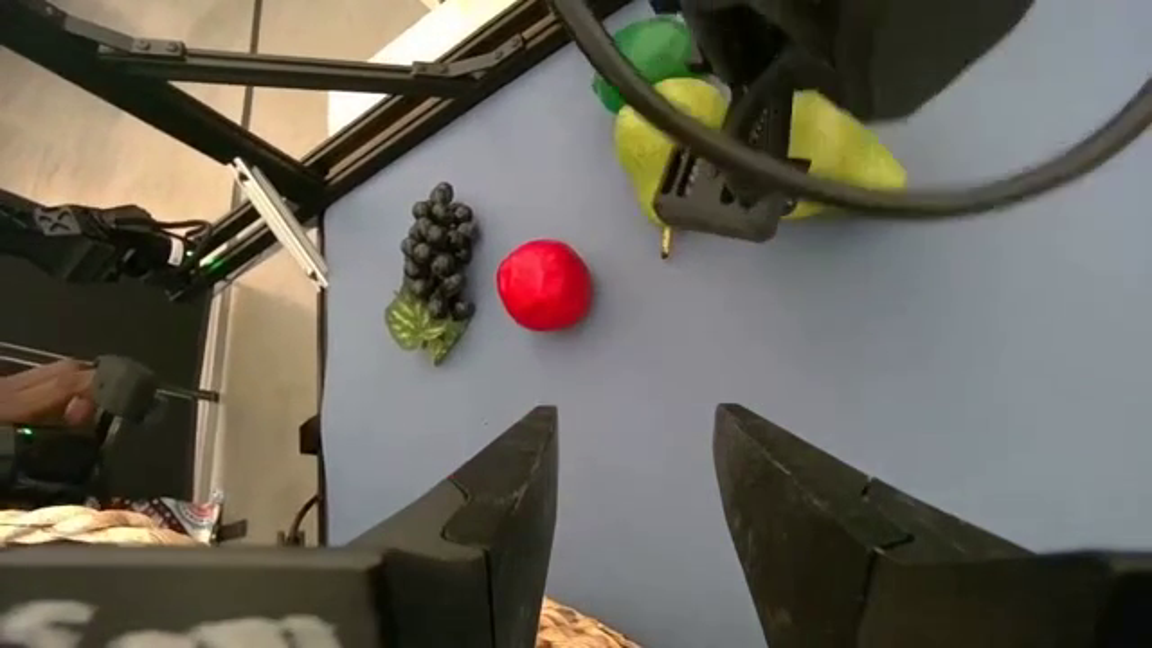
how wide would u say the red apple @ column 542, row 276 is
Looks like 0.066 m.
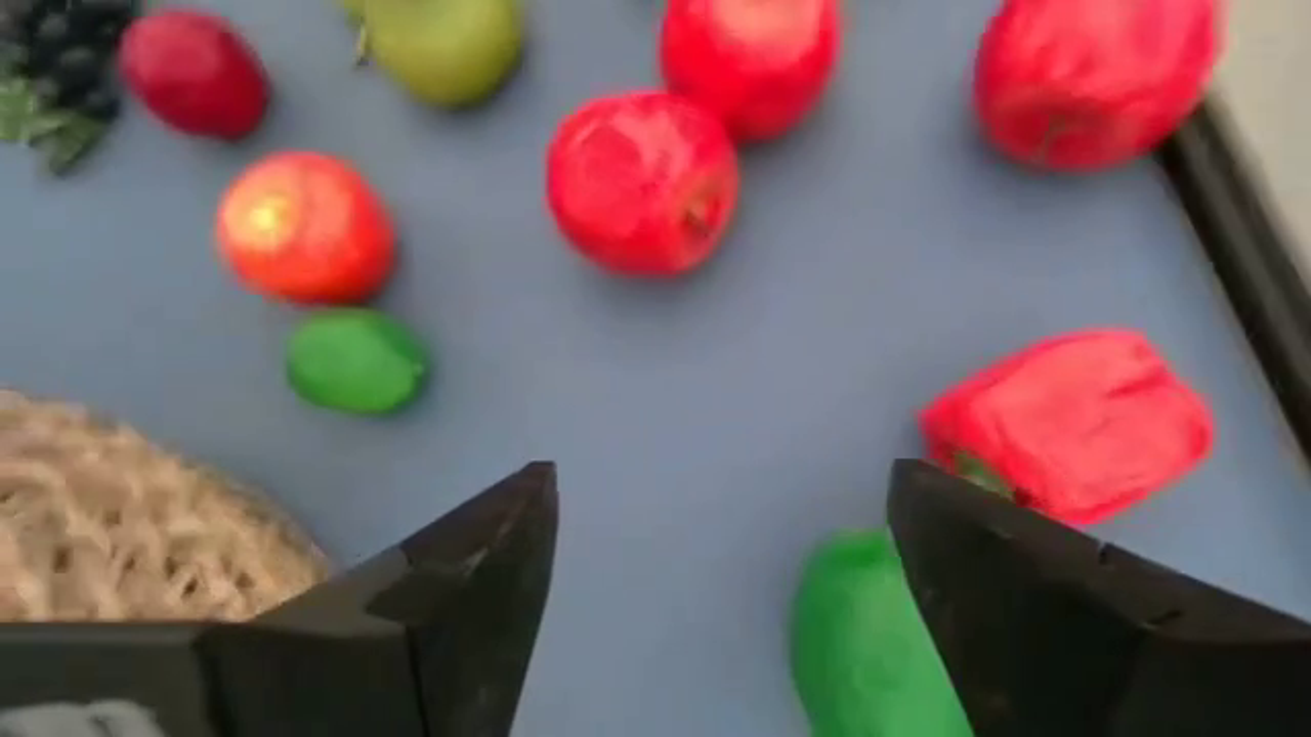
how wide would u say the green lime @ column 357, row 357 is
Looks like 0.062 m.
